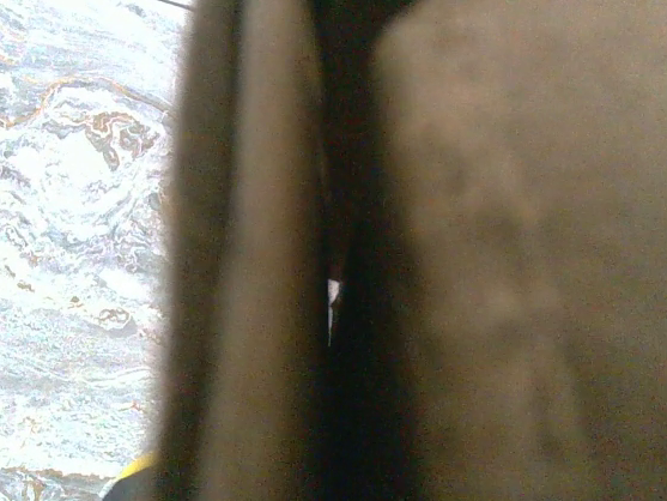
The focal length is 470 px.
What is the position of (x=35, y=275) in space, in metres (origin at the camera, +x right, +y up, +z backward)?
(-0.213, -0.018, -0.327)

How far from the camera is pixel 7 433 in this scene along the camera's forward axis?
307 mm

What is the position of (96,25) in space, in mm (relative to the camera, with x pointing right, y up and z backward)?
(-196, 185, -374)

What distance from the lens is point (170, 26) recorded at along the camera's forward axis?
1.335ft

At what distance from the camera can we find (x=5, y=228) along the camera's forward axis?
322 mm

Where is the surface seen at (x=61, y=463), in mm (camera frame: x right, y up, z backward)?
(-188, -147, -320)

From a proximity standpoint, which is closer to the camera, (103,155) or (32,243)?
(32,243)

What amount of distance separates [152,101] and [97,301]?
0.171 metres

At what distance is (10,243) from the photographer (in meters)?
0.322

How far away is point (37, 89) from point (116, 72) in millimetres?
61

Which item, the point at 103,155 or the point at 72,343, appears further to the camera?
the point at 103,155

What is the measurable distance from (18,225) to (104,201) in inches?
2.39

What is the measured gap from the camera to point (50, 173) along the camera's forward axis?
34.2cm

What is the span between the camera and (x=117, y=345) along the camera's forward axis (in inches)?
13.72

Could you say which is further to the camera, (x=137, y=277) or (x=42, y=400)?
(x=137, y=277)

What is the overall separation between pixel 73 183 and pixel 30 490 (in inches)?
8.45

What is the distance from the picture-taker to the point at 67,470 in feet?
1.052

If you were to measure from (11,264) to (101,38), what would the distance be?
19.5cm

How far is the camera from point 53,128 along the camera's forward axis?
13.66 inches

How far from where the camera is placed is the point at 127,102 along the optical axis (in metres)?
0.378

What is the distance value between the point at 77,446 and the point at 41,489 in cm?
3.2
